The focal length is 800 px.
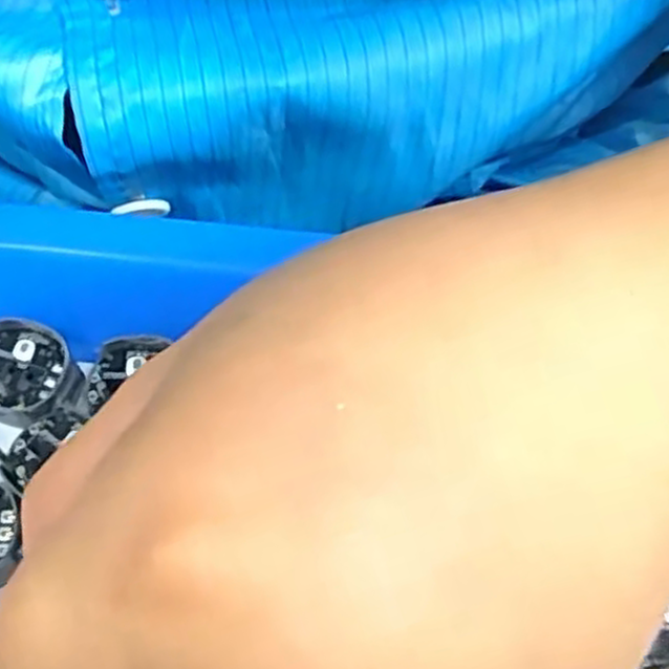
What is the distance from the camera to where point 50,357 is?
0.204 metres

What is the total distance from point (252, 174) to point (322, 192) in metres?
0.023

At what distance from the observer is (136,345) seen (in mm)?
208

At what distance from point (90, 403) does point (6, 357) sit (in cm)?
2.7

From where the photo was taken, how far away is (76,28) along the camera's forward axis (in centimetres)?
22.7

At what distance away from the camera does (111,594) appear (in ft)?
0.288

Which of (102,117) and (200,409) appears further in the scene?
(102,117)

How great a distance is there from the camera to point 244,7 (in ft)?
0.770

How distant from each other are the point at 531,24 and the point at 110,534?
19.5 cm

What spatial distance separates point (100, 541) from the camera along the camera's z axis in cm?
8.9

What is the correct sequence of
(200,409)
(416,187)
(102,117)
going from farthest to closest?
(416,187)
(102,117)
(200,409)

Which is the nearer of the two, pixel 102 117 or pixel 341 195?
pixel 102 117

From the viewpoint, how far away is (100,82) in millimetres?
214

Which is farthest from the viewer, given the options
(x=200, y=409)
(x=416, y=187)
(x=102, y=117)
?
(x=416, y=187)

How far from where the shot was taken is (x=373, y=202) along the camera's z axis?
25.4 cm

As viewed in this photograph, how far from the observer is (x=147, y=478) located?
3.53 inches

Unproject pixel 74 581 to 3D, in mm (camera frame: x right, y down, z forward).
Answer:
(-31, 29, 91)

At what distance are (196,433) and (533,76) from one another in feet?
0.595

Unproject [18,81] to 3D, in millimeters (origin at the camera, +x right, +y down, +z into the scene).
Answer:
(-87, -69, 220)

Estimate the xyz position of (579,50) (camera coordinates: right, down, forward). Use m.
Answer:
(0.068, -0.078, 0.238)

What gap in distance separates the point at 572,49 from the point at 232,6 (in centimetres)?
9.6

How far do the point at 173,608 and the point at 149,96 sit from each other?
0.164 meters
